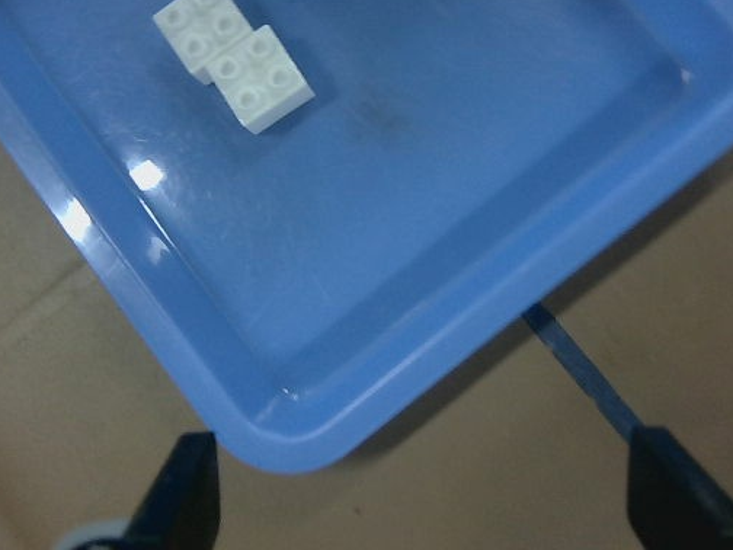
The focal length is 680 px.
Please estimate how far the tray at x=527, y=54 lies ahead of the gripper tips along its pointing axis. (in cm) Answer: 14.3cm.
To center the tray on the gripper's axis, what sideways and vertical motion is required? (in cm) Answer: Right by 5.5cm; up by 10.5cm.
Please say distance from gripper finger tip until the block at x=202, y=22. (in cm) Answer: 20.2cm.
